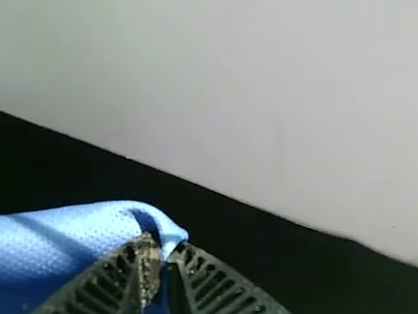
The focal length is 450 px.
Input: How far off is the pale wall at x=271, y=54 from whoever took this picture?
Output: The camera is 245 mm from the pale wall at x=271, y=54.
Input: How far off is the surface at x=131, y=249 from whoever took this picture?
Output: The camera is 121 mm from the surface at x=131, y=249.
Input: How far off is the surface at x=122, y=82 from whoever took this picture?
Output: The camera is 266 mm from the surface at x=122, y=82.
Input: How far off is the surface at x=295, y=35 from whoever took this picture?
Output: The camera is 239 mm from the surface at x=295, y=35.
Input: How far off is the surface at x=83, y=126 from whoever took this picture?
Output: The camera is 278 mm from the surface at x=83, y=126.
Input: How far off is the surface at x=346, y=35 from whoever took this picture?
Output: The camera is 235 mm from the surface at x=346, y=35.
